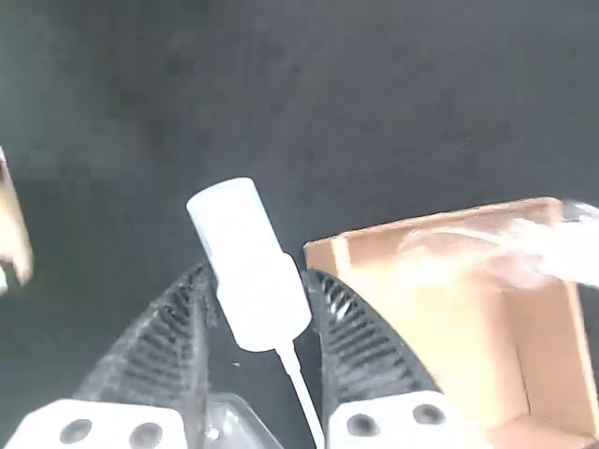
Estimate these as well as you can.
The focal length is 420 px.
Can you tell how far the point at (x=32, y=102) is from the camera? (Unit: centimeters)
~22.8 centimeters
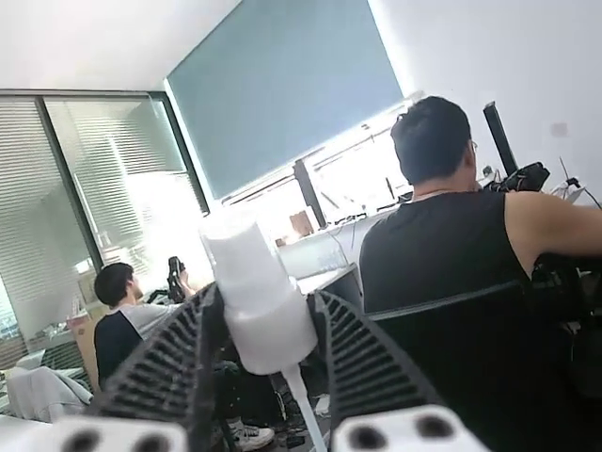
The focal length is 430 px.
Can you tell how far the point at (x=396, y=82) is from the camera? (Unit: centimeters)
~221.7 centimeters
